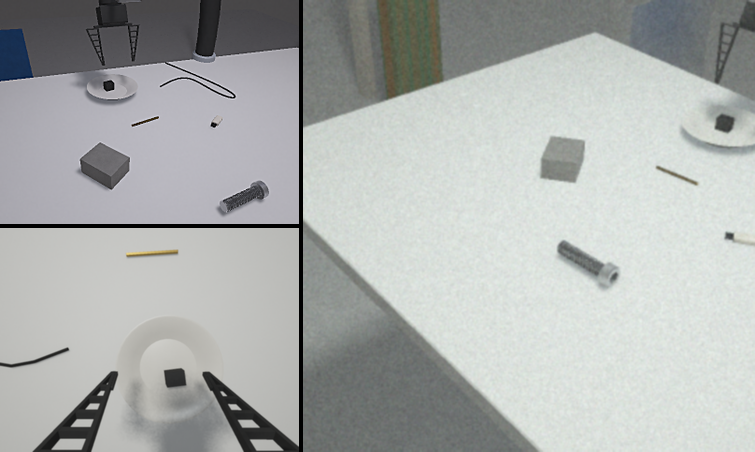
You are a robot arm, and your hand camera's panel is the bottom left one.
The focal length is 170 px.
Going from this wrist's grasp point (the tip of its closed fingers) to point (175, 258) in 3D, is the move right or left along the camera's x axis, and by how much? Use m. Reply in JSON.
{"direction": "right", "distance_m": 0.029}

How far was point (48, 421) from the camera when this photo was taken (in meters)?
0.249

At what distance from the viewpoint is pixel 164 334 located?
246 mm

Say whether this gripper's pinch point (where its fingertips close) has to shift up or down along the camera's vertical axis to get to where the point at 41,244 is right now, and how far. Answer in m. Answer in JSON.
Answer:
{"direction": "up", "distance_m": 0.174}

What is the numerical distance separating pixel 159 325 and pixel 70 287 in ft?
0.470

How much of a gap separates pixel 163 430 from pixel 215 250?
0.278 m

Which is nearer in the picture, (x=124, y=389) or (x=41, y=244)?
(x=124, y=389)

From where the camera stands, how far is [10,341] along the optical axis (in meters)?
0.251

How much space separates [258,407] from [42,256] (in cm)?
38.9

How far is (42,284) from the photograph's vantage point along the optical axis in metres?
0.254

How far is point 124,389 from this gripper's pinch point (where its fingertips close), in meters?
0.090

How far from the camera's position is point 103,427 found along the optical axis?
0.249m

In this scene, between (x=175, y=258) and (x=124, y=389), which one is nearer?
(x=124, y=389)

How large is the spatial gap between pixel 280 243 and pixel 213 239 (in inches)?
3.99

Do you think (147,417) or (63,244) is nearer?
(147,417)

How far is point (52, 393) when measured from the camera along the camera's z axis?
0.821ft

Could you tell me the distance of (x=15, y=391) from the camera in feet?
0.820

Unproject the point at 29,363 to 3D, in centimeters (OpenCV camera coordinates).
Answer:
(-17.3, 3.3, 24.6)

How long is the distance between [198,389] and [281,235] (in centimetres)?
26.2

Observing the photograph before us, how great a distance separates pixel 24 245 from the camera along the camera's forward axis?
255 mm

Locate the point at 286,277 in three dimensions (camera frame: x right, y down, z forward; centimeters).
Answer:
(20.5, -9.4, 25.6)

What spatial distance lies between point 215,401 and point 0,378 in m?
0.315

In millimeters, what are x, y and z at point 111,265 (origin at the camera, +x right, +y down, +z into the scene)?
(-57, -112, 255)

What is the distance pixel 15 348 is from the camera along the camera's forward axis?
0.824 feet

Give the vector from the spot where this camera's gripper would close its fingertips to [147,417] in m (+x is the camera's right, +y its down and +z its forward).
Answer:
(-0.012, 0.072, 0.068)
